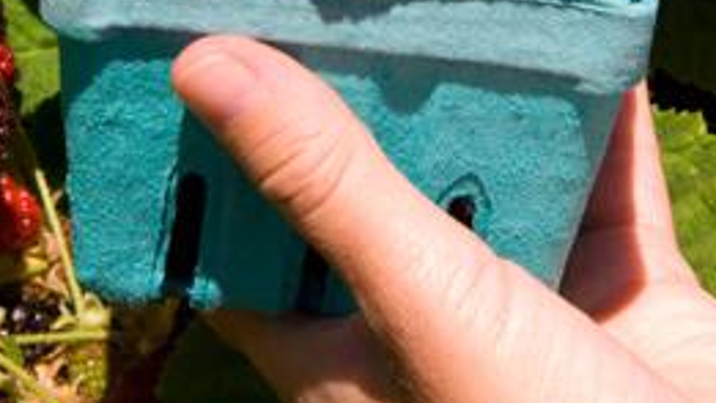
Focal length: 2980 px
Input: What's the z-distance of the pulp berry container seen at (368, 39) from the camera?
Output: around 50.5 centimeters
